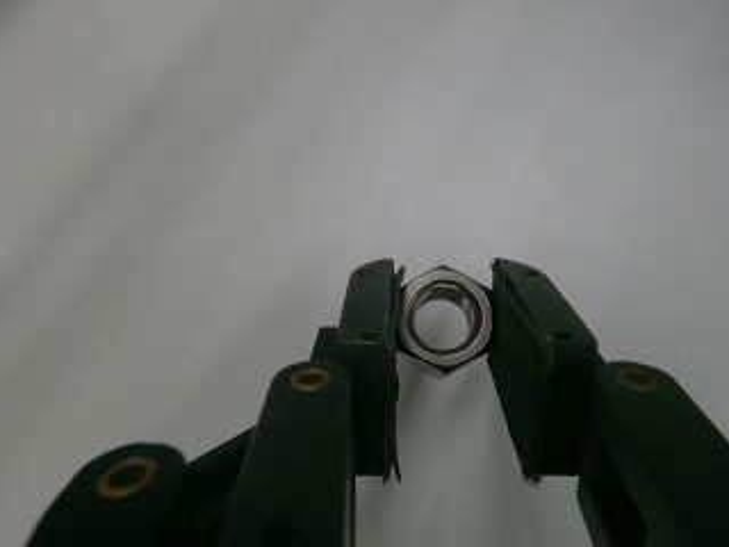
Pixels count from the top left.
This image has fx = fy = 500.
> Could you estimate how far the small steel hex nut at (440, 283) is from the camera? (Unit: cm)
From where the picture was taken, the small steel hex nut at (440, 283) is about 9.7 centimeters away.
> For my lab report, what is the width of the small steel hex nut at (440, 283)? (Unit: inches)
The real-world width of the small steel hex nut at (440, 283) is close to 0.7 inches.
